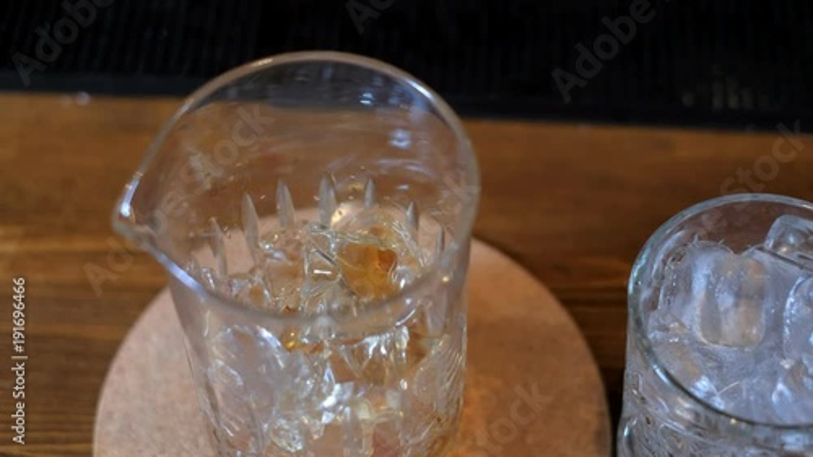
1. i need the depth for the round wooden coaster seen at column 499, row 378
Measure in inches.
20.3in
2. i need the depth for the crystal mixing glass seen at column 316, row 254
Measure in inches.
19.8in
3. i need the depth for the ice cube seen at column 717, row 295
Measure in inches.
18.7in
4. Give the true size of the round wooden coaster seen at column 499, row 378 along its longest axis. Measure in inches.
5.7in
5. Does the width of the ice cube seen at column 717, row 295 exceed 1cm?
yes
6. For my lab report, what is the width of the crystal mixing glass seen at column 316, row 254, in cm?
11.3cm
